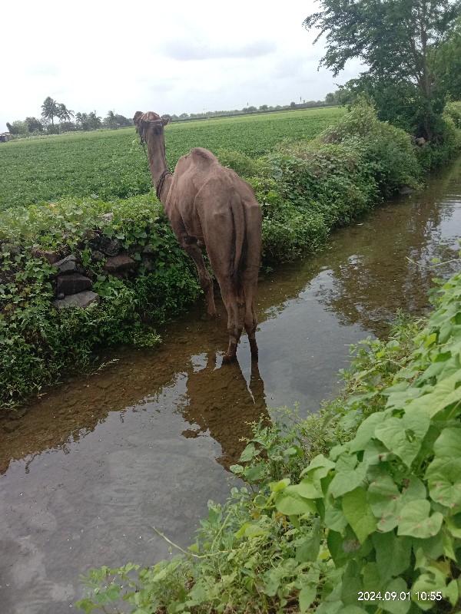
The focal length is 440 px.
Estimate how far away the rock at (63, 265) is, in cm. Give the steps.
Endpoints: (53, 264), (76, 264)
Actual span ≈ 31.2 cm
Span in the image = 76 - 53 = 23 px
Distance = focal length × actual span / span in the image = 440 × 31.2 / 23 = 596.9 cm
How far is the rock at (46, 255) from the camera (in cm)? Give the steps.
Endpoints: (31, 249), (60, 260)
Actual span ≈ 40.2 cm
Span in the image = √((60 - 31)² + (260 - 249)²) = 31 px
Distance = focal length × actual span / span in the image = 440 × 40.2 / 31 = 570.6 cm
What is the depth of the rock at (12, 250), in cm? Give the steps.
Endpoints: (0, 247), (20, 250)
Actual span ≈ 27.8 cm
Span in the image = √((20 - 0)² + (250 - 247)²) = 20 px
Distance = focal length × actual span / span in the image = 440 × 27.8 / 20 = 611.6 cm
